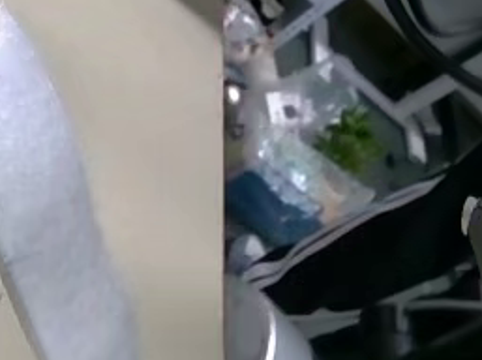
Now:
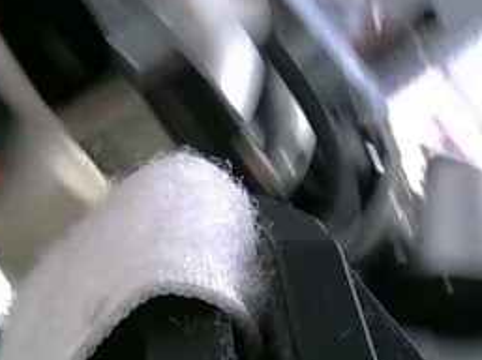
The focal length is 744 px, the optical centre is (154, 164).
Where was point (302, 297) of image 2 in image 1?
on the gripper
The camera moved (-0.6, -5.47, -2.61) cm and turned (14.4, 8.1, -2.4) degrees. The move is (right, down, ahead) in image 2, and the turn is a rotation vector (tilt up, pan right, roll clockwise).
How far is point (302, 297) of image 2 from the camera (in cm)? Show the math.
Same point in image 1: it moves with the camera, so can't triangulate
Estimated depth: about 6.7 cm
